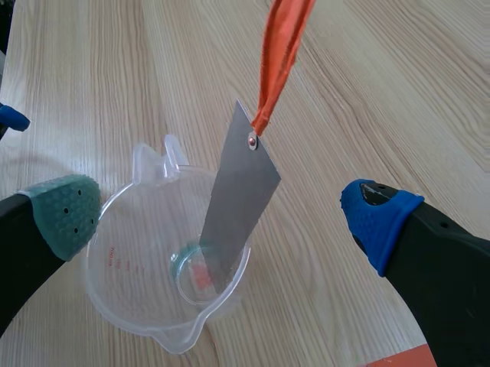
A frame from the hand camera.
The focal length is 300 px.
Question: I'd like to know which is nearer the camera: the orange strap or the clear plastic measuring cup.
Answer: The orange strap is in front.

